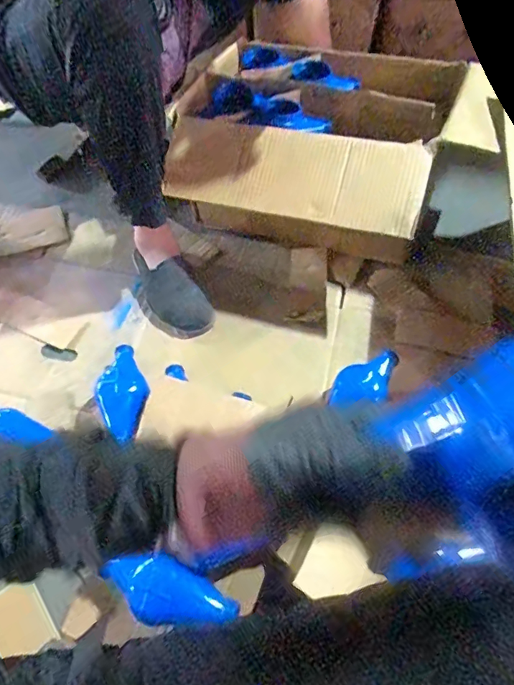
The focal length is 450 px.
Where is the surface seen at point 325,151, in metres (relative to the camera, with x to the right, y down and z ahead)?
(0.113, -0.315, 0.746)

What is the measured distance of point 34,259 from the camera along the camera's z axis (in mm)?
1009

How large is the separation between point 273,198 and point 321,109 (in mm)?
220

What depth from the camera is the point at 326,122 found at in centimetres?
84.3

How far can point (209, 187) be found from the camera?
0.777m

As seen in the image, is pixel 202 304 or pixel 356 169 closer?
pixel 356 169

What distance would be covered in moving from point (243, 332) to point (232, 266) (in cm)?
18.0

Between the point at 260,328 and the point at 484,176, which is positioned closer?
the point at 260,328

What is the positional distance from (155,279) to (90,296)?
155 millimetres

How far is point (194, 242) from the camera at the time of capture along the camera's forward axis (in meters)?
1.002

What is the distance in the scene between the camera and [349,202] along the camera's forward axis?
2.413ft

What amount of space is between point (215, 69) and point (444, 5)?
57.6cm

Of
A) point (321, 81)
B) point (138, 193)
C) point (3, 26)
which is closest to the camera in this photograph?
point (3, 26)

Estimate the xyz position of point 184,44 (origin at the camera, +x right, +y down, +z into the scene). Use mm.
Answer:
(-146, -597, 907)

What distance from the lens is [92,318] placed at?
2.973ft

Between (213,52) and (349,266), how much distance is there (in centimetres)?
53.5

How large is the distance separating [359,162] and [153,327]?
0.478 meters

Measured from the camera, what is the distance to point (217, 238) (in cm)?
99.9

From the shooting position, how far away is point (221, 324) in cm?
87.9

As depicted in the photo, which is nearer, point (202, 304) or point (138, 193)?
point (202, 304)

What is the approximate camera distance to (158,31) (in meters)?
0.849

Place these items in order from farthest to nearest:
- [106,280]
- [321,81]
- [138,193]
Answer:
[138,193] → [106,280] → [321,81]

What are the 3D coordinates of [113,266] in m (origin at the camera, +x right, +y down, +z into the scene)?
(-0.310, -0.166, 0.982)
